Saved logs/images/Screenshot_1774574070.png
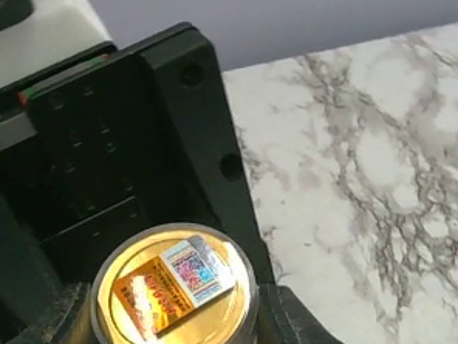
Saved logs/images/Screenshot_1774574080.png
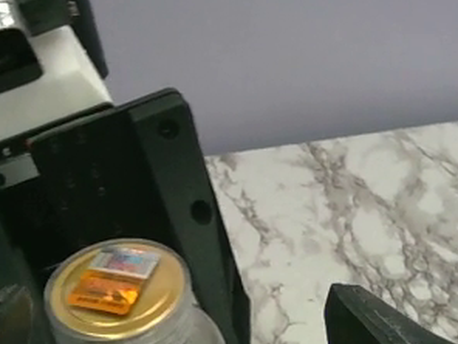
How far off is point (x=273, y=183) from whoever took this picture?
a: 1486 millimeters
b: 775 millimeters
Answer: b: 775 millimeters
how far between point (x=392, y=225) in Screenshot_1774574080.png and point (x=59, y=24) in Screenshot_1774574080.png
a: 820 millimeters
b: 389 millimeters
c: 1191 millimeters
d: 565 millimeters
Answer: d: 565 millimeters
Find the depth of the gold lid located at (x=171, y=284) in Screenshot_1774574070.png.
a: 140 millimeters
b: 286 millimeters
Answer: a: 140 millimeters
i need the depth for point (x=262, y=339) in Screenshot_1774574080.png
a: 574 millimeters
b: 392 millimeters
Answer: a: 574 millimeters
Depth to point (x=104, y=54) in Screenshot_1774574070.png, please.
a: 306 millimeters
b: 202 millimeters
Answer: b: 202 millimeters
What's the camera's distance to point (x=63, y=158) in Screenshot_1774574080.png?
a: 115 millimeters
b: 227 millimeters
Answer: b: 227 millimeters
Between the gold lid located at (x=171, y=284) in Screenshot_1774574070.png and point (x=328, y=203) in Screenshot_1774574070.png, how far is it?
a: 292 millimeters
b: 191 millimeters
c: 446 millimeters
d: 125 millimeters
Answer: c: 446 millimeters
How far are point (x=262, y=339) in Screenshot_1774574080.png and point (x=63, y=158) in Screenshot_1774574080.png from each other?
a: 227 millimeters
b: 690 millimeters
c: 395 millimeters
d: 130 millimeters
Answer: c: 395 millimeters
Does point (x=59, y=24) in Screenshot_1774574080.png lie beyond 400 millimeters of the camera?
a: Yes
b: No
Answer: b: No
